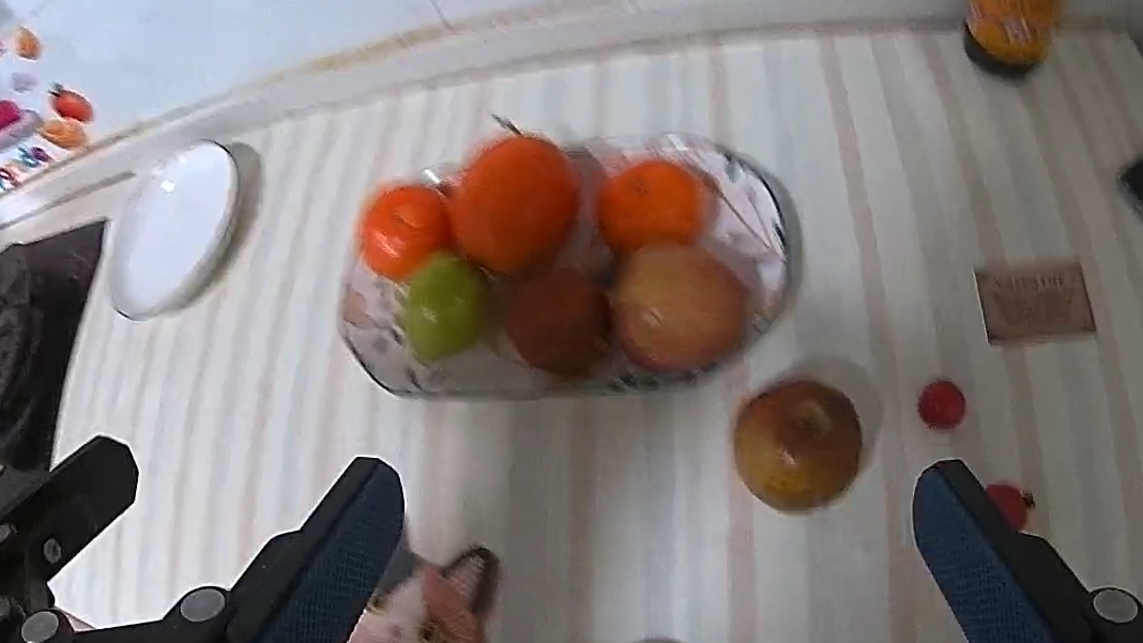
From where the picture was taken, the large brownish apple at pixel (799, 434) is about 0.285 metres away.
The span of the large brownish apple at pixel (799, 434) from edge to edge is 0.059 metres.
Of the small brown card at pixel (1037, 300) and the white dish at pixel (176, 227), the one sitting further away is the white dish.
